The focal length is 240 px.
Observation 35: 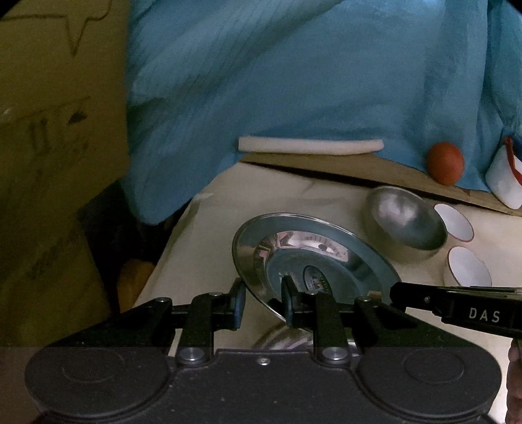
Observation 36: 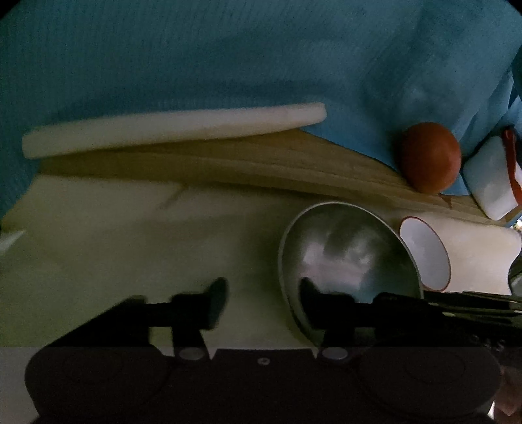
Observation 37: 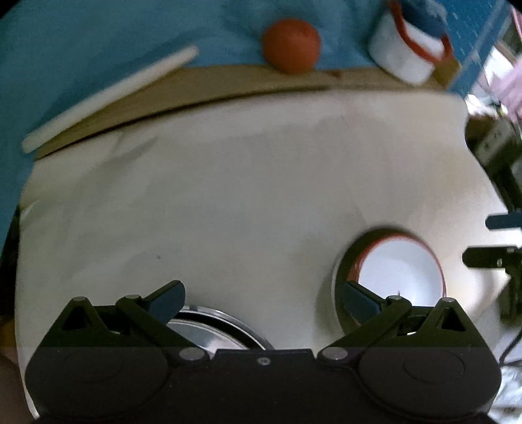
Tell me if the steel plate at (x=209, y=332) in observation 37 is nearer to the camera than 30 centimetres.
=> Yes
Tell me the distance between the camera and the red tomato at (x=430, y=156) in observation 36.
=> 18.9 centimetres
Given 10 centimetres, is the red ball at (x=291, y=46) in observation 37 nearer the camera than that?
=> No
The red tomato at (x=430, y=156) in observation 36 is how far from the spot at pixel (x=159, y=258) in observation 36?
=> 25.7 centimetres
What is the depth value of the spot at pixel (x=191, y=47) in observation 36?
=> 13.4 centimetres
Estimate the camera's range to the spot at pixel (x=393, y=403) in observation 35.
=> 3.8 centimetres
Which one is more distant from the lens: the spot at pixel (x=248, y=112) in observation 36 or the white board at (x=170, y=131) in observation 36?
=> The spot at pixel (x=248, y=112) in observation 36
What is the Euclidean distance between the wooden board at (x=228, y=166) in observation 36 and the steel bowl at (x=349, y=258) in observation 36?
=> 12.0 centimetres
